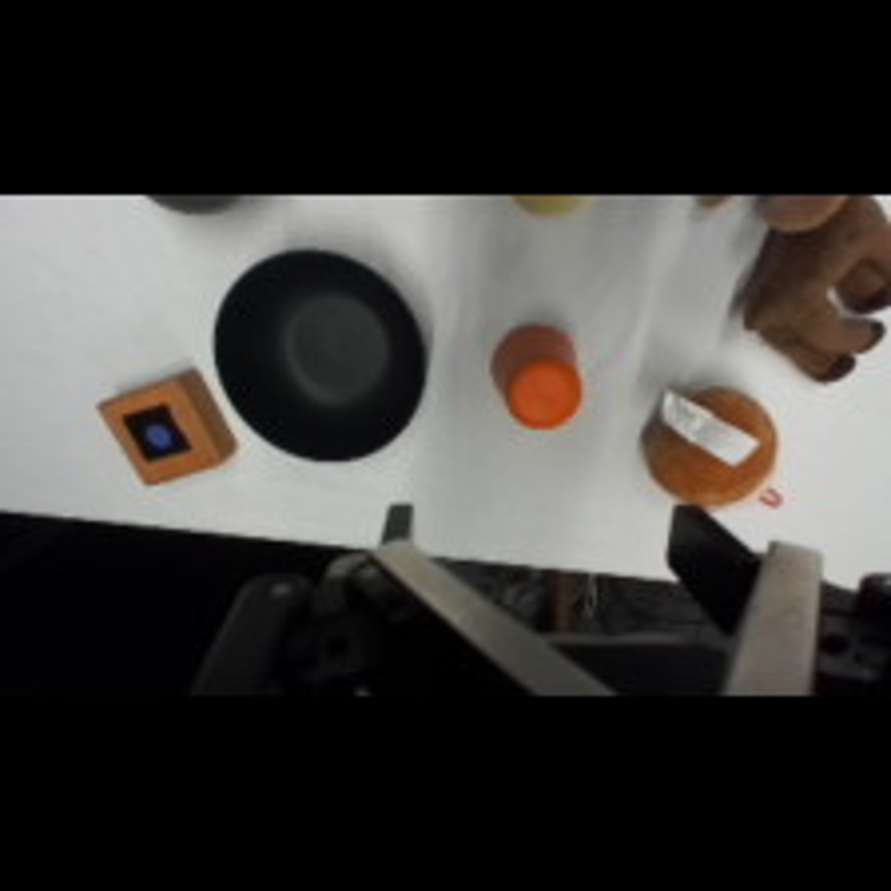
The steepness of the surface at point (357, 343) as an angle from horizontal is 2°.
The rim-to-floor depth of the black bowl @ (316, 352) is 0.057 metres.
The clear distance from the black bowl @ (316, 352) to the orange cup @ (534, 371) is 0.058 metres.
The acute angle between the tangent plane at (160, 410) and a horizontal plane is 4°.
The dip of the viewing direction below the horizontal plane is 67°.
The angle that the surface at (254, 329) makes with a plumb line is 29°.
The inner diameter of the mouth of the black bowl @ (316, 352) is 0.165 metres.
